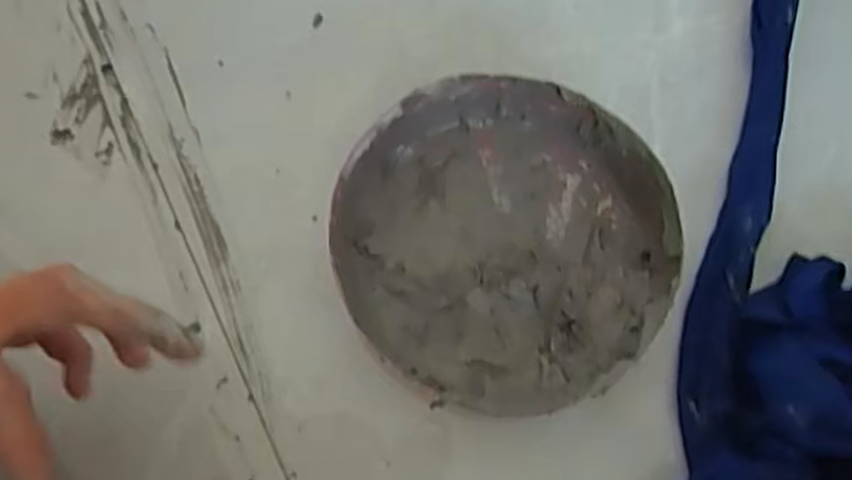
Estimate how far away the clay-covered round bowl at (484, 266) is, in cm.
40.1
